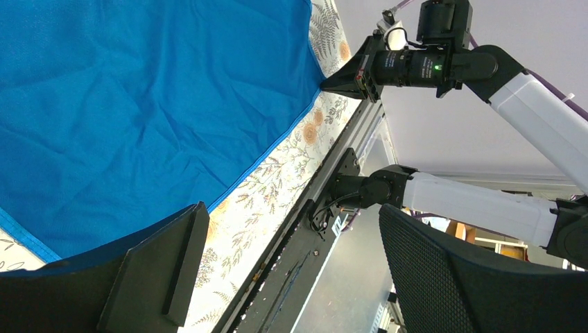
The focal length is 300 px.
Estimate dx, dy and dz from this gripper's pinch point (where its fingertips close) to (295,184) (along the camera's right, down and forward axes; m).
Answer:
(0.002, 0.005, 0.354)

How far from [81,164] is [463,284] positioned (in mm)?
297

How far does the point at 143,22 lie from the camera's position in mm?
298

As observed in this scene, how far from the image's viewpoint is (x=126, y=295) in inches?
3.11

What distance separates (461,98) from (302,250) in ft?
1.654

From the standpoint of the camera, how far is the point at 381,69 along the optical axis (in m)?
0.477

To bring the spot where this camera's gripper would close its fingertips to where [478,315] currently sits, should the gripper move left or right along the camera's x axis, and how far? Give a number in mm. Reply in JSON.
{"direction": "right", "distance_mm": 44}

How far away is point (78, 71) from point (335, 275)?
54.7 cm

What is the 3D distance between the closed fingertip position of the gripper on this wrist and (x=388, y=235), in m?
0.048

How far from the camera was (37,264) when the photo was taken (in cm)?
23.8

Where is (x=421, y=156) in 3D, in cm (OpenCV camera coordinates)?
(36.0, -3.8, 84.5)

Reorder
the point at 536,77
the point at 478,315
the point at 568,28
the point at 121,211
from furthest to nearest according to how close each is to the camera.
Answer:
the point at 568,28, the point at 536,77, the point at 121,211, the point at 478,315

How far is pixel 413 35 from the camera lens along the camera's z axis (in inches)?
24.58

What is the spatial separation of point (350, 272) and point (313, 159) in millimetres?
294

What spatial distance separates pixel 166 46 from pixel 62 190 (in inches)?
6.87

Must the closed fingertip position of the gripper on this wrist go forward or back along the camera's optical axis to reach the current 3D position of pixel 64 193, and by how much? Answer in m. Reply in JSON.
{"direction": "forward", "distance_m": 0.100}

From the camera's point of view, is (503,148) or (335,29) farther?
(503,148)

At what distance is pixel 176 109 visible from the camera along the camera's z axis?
0.328 metres

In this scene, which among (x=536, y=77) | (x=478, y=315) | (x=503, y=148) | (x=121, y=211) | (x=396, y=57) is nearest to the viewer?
(x=478, y=315)

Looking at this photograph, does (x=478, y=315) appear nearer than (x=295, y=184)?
Yes

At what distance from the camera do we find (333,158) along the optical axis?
1.961 feet

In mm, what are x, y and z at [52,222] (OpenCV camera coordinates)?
(-201, 43, 244)

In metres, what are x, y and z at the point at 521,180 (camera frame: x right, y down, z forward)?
(0.567, 0.027, 0.739)

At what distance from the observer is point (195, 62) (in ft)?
1.135

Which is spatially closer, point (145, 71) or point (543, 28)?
point (145, 71)

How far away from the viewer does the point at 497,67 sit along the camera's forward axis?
1.261 feet

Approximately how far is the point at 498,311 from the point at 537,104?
1.371 feet
